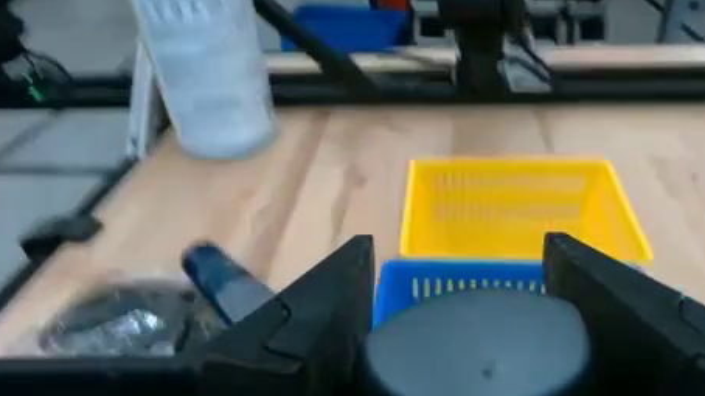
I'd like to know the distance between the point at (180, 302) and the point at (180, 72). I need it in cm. roughly 22.7 cm
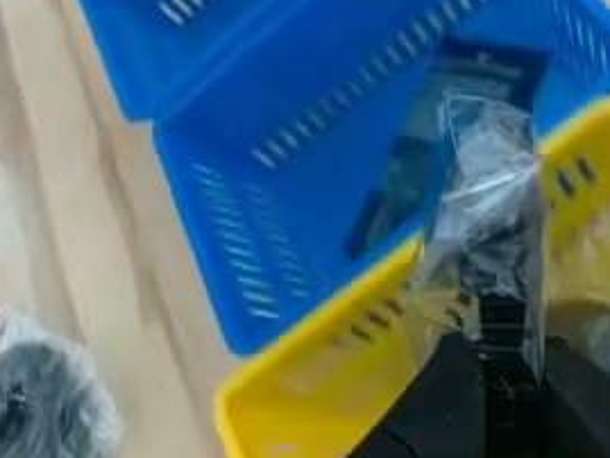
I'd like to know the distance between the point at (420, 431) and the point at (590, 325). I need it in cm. roughly 14.3 cm
